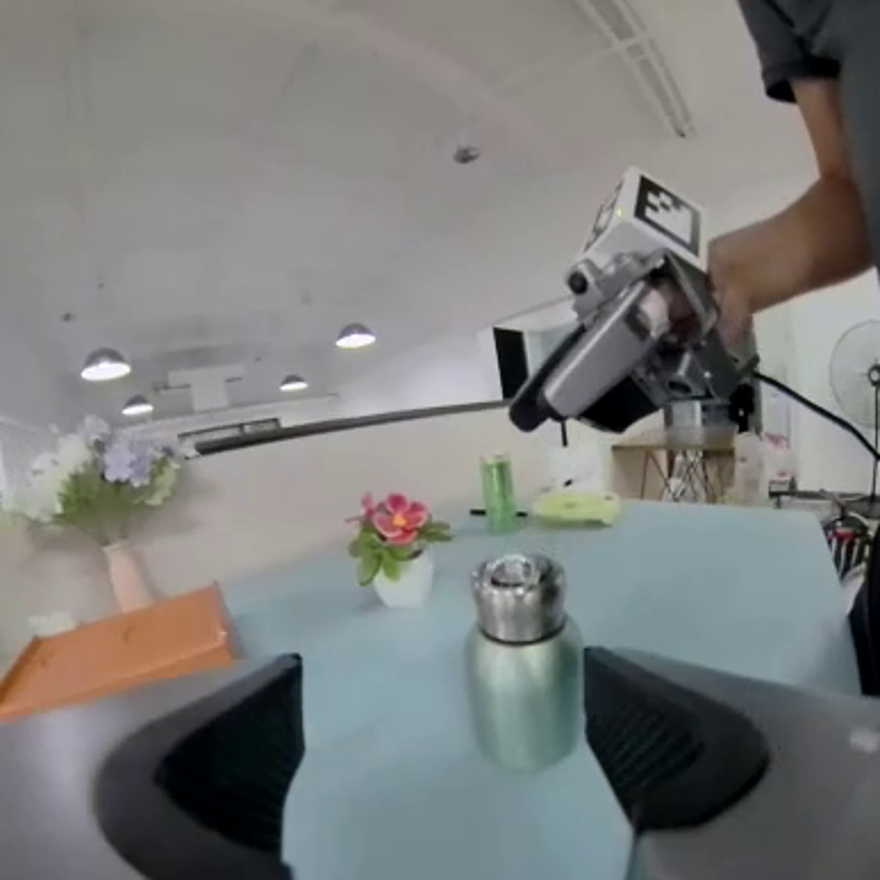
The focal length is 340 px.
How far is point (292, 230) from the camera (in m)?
2.79
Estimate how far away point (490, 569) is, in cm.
18.3
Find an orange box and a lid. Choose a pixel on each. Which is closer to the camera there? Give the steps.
Orange box: pixel (183, 635), depth ≈ 25.8 cm
Lid: pixel (515, 590), depth ≈ 16.6 cm
Depths: 16.6 < 25.8
Answer: lid
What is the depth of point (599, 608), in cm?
35.5
